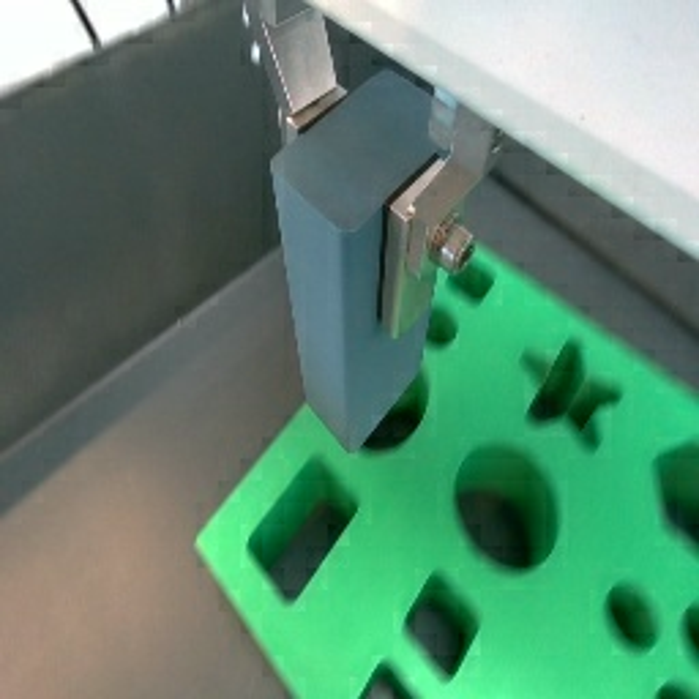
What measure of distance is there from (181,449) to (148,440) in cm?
2.5

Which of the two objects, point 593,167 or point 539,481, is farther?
point 539,481

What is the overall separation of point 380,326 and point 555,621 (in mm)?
139

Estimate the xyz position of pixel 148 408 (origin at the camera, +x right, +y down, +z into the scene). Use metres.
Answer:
(-0.141, 0.032, 0.310)

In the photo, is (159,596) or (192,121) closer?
(159,596)

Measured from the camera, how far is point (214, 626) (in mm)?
243

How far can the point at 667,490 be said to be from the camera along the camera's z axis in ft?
0.84

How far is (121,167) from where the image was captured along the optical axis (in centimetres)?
28.3

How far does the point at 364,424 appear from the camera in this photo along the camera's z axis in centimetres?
18.0

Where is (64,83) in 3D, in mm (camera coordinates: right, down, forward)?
(-166, -119, 252)

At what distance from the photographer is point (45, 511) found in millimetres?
278

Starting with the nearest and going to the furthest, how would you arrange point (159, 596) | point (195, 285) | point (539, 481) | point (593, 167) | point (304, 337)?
point (593, 167) < point (304, 337) < point (539, 481) < point (159, 596) < point (195, 285)

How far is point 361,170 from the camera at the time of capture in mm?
116

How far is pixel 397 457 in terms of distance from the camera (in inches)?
9.18

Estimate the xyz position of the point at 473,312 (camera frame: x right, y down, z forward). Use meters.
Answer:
(0.085, -0.018, 0.275)

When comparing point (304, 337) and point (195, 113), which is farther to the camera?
point (195, 113)

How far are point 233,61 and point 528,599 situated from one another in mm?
313

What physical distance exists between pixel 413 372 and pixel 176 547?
176 mm

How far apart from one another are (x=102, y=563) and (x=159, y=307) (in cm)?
14.2

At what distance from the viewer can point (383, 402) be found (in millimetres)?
183

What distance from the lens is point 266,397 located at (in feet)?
1.02

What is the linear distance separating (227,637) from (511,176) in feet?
1.21

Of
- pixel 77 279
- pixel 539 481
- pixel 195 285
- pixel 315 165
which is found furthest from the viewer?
pixel 195 285
